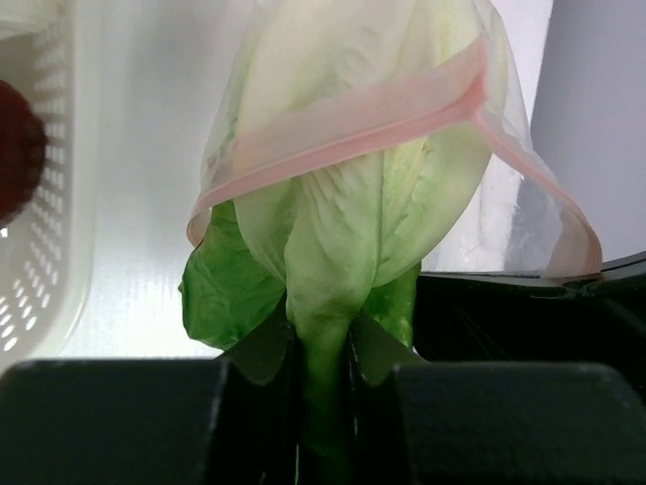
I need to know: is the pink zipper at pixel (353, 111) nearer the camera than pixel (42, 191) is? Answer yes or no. Yes.
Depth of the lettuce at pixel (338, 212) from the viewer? 98 mm.
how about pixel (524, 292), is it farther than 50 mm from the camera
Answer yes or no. Yes.
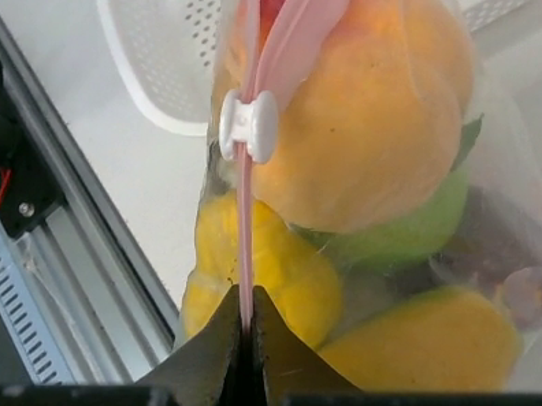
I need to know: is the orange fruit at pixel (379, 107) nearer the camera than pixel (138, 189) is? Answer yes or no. Yes.
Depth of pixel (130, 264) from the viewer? 470 mm.
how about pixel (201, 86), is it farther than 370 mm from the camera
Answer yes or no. Yes.
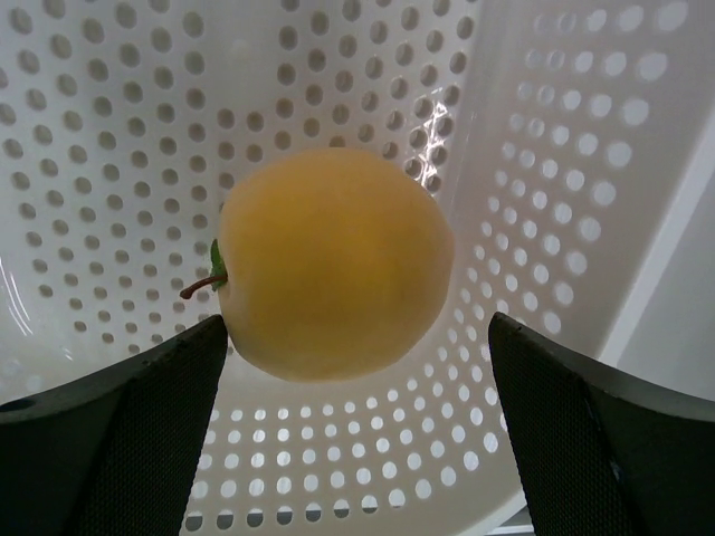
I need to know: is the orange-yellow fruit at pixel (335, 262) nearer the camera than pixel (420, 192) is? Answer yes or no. Yes.
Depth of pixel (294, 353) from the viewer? 127 mm.
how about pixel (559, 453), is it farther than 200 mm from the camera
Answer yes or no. No.
